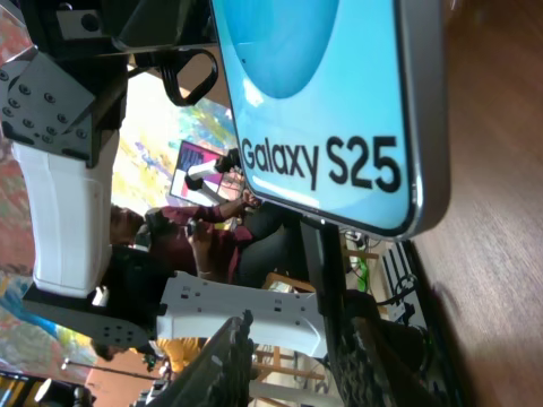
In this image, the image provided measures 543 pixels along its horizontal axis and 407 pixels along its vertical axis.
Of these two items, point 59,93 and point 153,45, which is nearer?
point 153,45

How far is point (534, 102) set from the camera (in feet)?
1.480

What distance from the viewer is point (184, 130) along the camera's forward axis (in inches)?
101.91

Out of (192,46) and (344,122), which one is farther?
(192,46)

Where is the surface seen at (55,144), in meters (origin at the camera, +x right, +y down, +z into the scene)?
(-0.146, -0.040, 0.255)

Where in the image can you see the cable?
[191, 95]

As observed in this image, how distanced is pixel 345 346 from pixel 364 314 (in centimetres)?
37.7

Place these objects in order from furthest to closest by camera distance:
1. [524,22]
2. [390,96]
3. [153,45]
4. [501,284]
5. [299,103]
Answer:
[524,22] → [501,284] → [153,45] → [299,103] → [390,96]

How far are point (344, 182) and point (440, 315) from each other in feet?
1.658

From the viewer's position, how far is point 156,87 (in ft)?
8.076

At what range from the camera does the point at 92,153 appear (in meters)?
0.267

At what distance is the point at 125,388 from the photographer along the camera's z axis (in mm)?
3164

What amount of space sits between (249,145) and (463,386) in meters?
0.464

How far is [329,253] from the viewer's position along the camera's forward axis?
92 mm

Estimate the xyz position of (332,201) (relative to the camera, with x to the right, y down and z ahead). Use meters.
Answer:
(0.012, 0.000, 0.071)

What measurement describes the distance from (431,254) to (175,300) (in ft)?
1.244

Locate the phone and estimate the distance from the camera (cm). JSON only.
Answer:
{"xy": [315, 102], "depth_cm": 6.7}

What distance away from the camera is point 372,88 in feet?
0.175

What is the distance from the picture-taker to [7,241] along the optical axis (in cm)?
317.1
